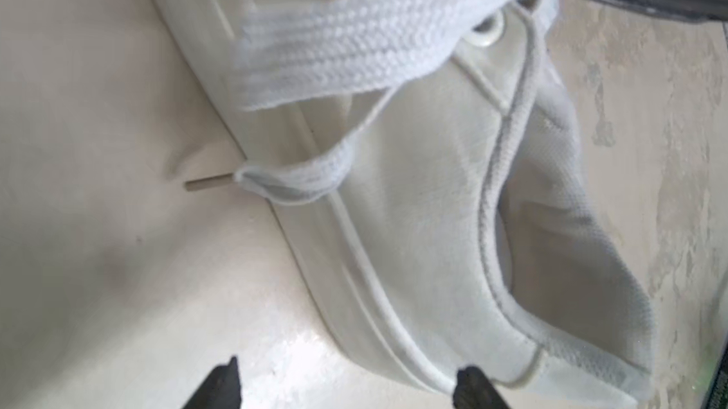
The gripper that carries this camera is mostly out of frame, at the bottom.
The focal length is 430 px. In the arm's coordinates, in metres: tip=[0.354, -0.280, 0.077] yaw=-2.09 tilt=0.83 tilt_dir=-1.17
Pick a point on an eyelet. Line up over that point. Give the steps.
Eyelet: at (485, 34)
Going straight down, the gripper lands at: (242, 336)
Error right in the image ≈ 0.020 m
Error up in the image ≈ 0.072 m
Image right, in the arm's axes = (cos(yaw), sin(yaw)) = (cos(-2.09), sin(-2.09)) = (-0.496, -0.868)
Image up, in the arm's axes = (-sin(yaw), cos(yaw)) = (0.868, -0.496)
Move = error right * image right + error up * image up = 0.020 * (-0.496, -0.868) + 0.072 * (0.868, -0.496) = (0.053, -0.053) m
Goal = tip + move = (0.354, -0.280) + (0.053, -0.053) = (0.407, -0.333) m
Length of the move = sqrt(0.053^2 + (-0.053)^2) = 0.075 m
Lined up before moving (within 0.02 m)? 0.075 >= 0.02, so no
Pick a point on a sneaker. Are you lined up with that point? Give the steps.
Sneaker: at (356, 7)
Going straight down, the gripper lands at: (242, 336)
Error right in the image ≈ -0.009 m (measured parallel to the ground, though from here the point appears right of the landing spot)
Error up in the image ≈ 0.073 m
Image right, in the arm's axes = (cos(yaw), sin(yaw)) = (cos(-2.09), sin(-2.09)) = (-0.496, -0.868)
Image up, in the arm's axes = (-sin(yaw), cos(yaw)) = (0.868, -0.496)
Move = error right * image right + error up * image up = -0.009 * (-0.496, -0.868) + 0.073 * (0.868, -0.496) = (0.068, -0.028) m
Goal = tip + move = (0.354, -0.280) + (0.068, -0.028) = (0.422, -0.308) m
Length of the move = sqrt(0.068^2 + (-0.028)^2) = 0.074 m
Lined up (within 0.02 m)? 0.074 >= 0.02, so no
